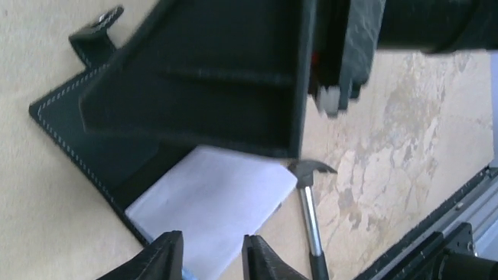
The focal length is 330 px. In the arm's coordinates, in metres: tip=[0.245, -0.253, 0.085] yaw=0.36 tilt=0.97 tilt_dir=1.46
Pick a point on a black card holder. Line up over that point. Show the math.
Black card holder: at (122, 164)
Where the gripper would land: (158, 224)
Offset right in the picture ≈ -0.020 m
Offset up in the picture ≈ 0.035 m
Picture right, in the arm's axes = (cos(yaw), sin(yaw)) = (cos(0.36), sin(0.36)) = (0.936, 0.352)
Picture up, in the arm's axes = (-sin(yaw), cos(yaw)) = (-0.352, 0.936)
Move = offset right × picture right + offset up × picture up = -0.020 × (0.936, 0.352) + 0.035 × (-0.352, 0.936) = (-0.031, 0.026) m
New position = tip + move = (0.245, -0.253) + (-0.031, 0.026) = (0.214, -0.227) m
Distance to move = √((-0.031)² + 0.026²) = 0.040 m
Lined up before moving (within 0.02 m)? 0.040 ≥ 0.02, so no
